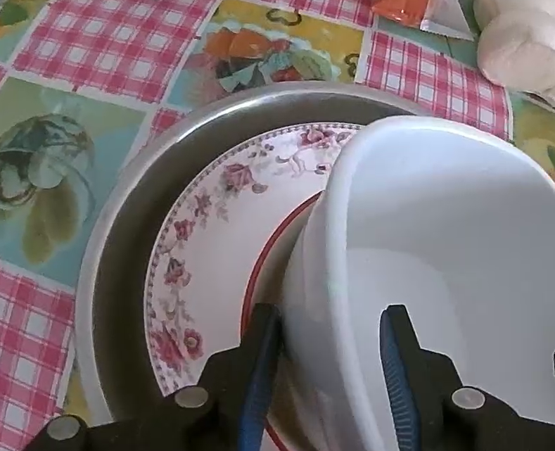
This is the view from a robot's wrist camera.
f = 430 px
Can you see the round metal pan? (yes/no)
Yes.
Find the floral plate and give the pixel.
(207,242)
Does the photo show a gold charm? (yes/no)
No.
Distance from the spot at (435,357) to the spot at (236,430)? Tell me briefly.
~1.8 in
